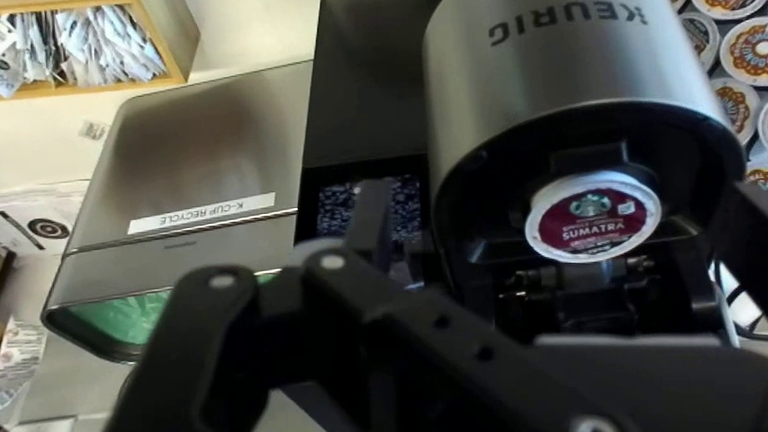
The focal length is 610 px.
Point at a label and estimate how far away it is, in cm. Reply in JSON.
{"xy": [232, 207], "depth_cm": 46.5}
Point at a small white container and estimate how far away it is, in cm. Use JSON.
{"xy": [596, 209], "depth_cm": 22.3}
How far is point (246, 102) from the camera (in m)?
0.545
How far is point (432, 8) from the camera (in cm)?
43.0
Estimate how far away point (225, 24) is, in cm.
52.6
